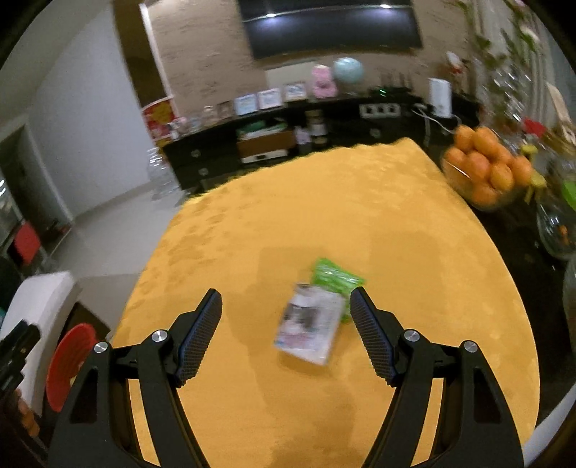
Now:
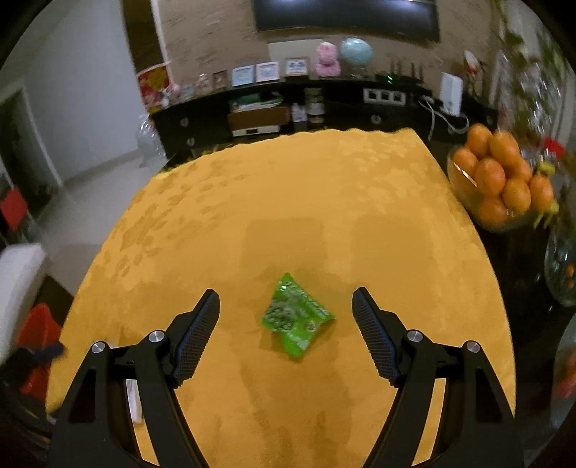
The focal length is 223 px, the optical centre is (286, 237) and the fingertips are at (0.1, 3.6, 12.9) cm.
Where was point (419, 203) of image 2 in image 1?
[425, 199]
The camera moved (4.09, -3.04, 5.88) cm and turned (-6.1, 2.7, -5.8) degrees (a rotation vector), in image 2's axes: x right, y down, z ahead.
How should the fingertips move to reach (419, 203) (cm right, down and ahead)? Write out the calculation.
Match in image 1: (425, 199)
Lens distortion: significant, but it mostly cancels in the depth
With the camera's turn undone = (425, 199) rotated by (6.1, -2.7, 5.8) degrees = (418, 189)
Parallax in y = 189 - 203 = -14 px
Pixels from centre = 189 - 237 = -48 px
Depth = (focal length * move down - pixels from centre * move ahead) / parallax = (223 * (-3.04) - (-48) * 5.88) / (-14) = (-677.92 - (-282.24)) / (-14) = -395.68 / (-14) = 28.3 cm
Right of the camera ~ 19.7 cm
Down from the camera ~ -4.9 cm
From the fingertips = (right, down, depth) - fingertips = (19.7, -4.9, 28.3) - (0.1, 3.6, 12.9) = (19.6, -8.5, 15.4) cm
Would closing now pinch that exact spot? no
